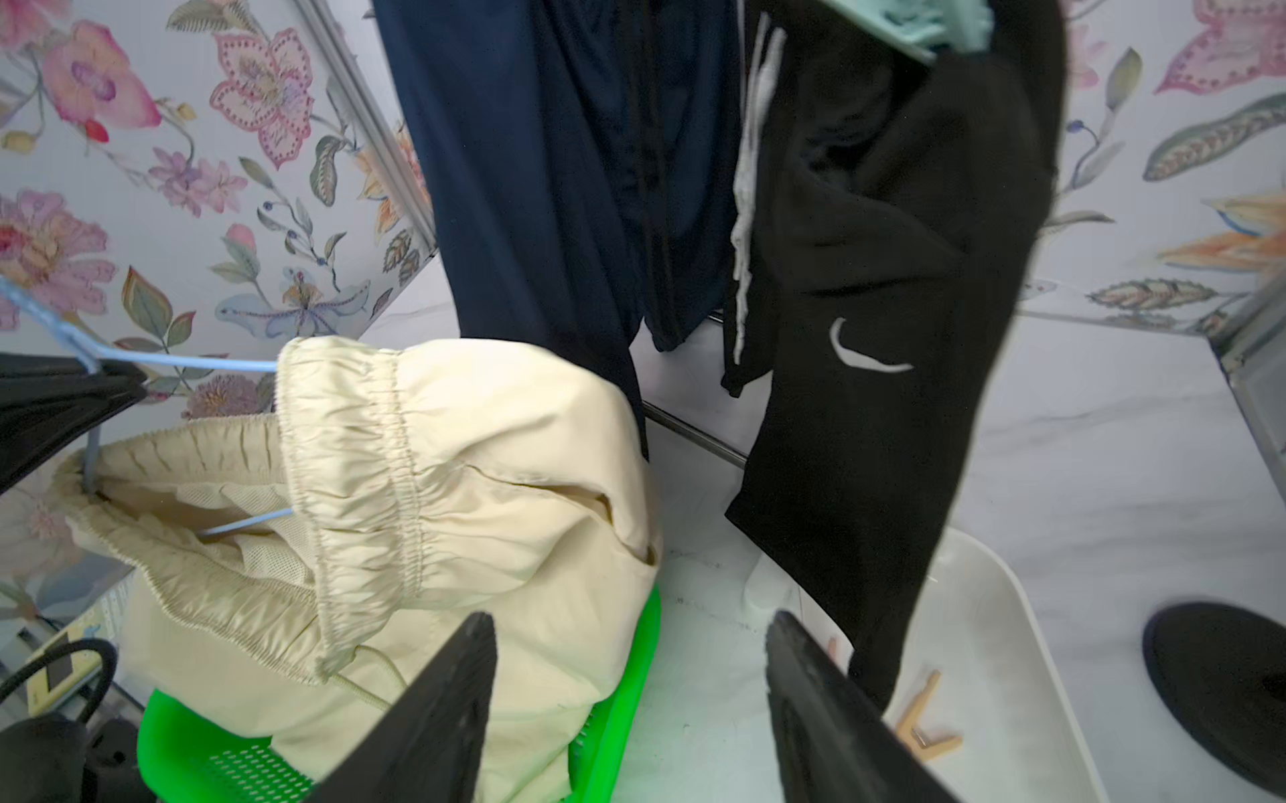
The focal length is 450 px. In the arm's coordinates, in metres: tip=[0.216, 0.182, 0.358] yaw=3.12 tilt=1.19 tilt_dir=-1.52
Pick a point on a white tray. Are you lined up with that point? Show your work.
White tray: pixel (1009, 610)
Spot straight below the gripper: (701, 766)
Offset right in the picture ≈ 0.242 m
Offset up in the picture ≈ 0.085 m
Picture right, in the arm's axes = (cos(yaw), sin(yaw)) = (cos(3.12), sin(3.12)) = (-1.000, 0.022)
Picture up, in the arm's axes = (-sin(yaw), cos(yaw)) = (-0.022, -1.000)
Move = offset right · picture right + offset up · picture up = 0.242 · (-1.000, 0.022) + 0.085 · (-0.022, -1.000) = (-0.244, -0.080) m
New position = tip + move = (0.216, 0.182) + (-0.244, -0.080) = (-0.028, 0.102) m
Length of the move = √((-0.244)² + (-0.080)²) = 0.257 m
Lined up (within 0.02 m)? 0.257 ≥ 0.02, so no
